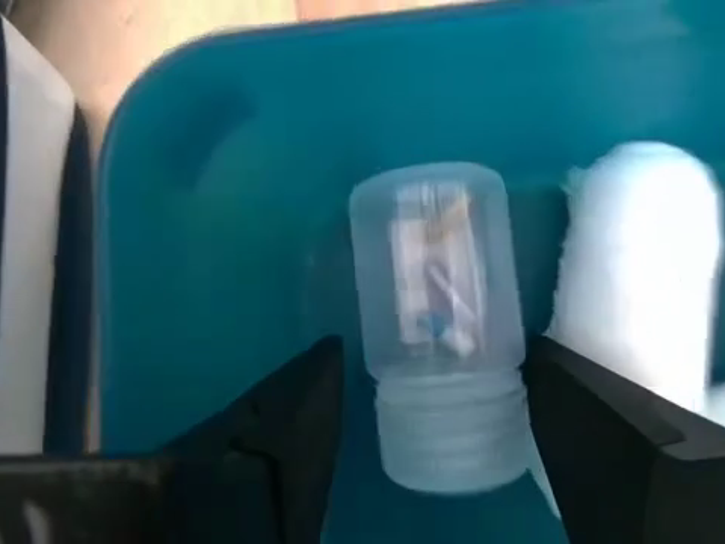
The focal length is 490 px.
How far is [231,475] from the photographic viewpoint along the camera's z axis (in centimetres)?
5.0

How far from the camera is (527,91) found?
0.09m

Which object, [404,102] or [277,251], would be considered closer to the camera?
[404,102]

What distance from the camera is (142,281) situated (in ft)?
0.26

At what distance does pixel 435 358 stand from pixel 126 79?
11.8 cm

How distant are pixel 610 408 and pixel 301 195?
0.253 ft

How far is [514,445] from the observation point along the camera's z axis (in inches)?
3.87

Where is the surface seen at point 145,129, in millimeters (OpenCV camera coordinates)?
(-34, -23, 79)

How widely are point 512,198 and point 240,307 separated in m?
0.07

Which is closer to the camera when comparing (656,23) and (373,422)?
(656,23)

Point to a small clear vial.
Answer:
[435,327]

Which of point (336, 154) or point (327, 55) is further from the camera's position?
point (336, 154)

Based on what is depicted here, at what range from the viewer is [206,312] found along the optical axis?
0.313 feet

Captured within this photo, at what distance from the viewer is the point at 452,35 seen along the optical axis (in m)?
0.07

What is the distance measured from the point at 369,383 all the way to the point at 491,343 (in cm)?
3.2

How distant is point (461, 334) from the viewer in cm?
9.9

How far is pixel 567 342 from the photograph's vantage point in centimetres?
9.4

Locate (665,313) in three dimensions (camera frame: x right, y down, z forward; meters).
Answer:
(0.056, 0.008, 0.087)
